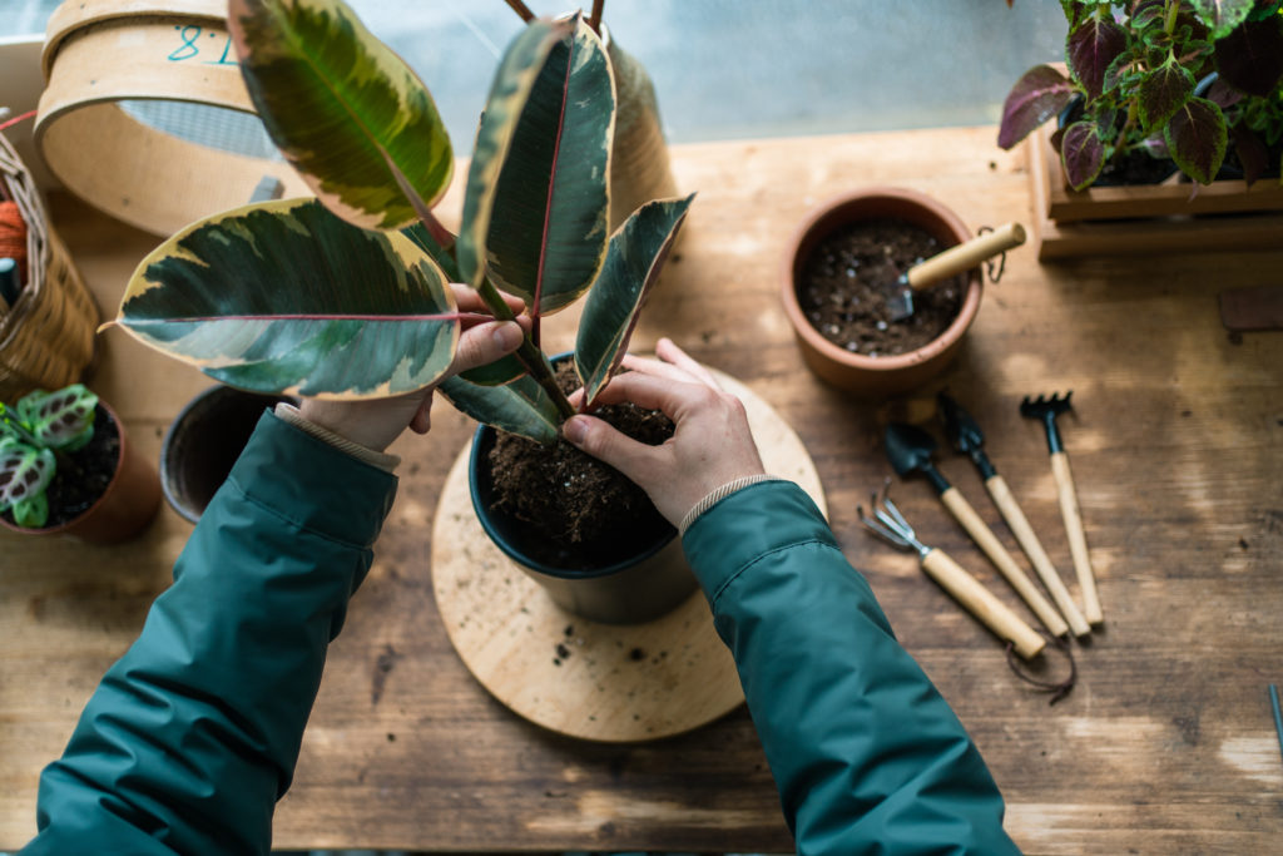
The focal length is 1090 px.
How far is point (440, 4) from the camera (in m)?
1.091
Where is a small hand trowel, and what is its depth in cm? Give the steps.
Location: (919, 461)
Edges: (888, 425), (1063, 633)
Apparent size = √((1063 - 888)² + (633 - 425)²) = 272 px
Real size ≈ 21.2 cm
Distance = focal length × real size / apparent size = 1090 × 21.2 / 272 = 85.0 cm
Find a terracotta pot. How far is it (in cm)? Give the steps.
Location: (860, 365)
Edges: (875, 395), (877, 188)
Apparent size = √((877 - 875)² + (395 - 188)²) = 207 px
Real size ≈ 16.3 cm
Distance = focal length × real size / apparent size = 1090 × 16.3 / 207 = 85.8 cm
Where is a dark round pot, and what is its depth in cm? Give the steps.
Location: (597, 587)
Edges: (469, 486), (672, 607)
Apparent size = √((672 - 469)² + (607 - 486)²) = 236 px
Real size ≈ 16.1 cm
Distance = focal length × real size / apparent size = 1090 × 16.1 / 236 = 74.4 cm
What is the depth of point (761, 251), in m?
0.948
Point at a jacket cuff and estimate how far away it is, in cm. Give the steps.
Location: (313, 483)
Edges: (244, 450), (385, 516)
Apparent size = √((385 - 244)² + (516 - 450)²) = 156 px
Real size ≈ 9.7 cm
Distance = focal length × real size / apparent size = 1090 × 9.7 / 156 = 67.8 cm
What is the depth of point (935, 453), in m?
0.871
